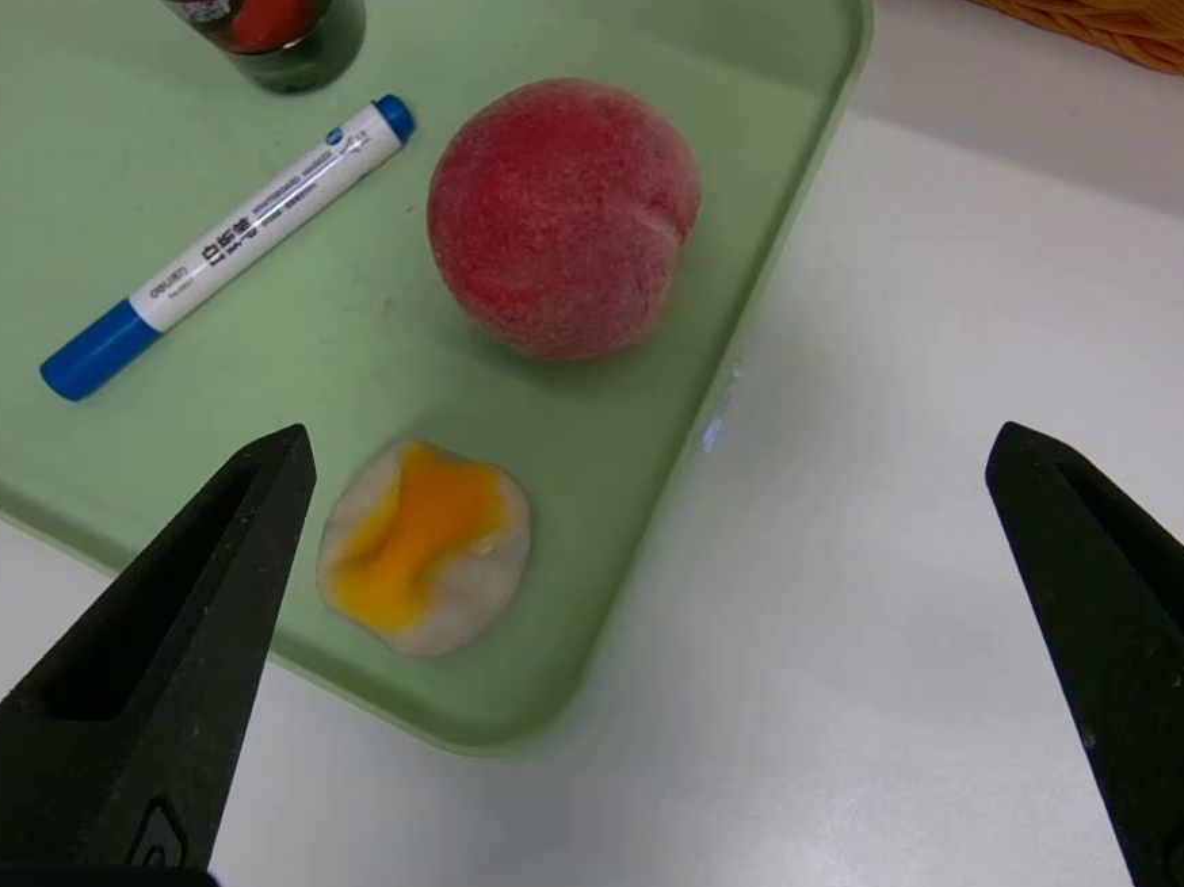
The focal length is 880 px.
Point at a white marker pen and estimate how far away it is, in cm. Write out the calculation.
Pixel: (369, 137)
Edges: (51, 387), (405, 108)
Size in the image = √((405 - 51)² + (387 - 108)²) = 451 px
Real size ≈ 14.5 cm
Distance = focal length × real size / size in the image = 880 × 14.5 / 451 = 28.3 cm
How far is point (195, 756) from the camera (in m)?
0.08
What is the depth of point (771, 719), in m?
0.26
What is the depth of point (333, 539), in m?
0.25
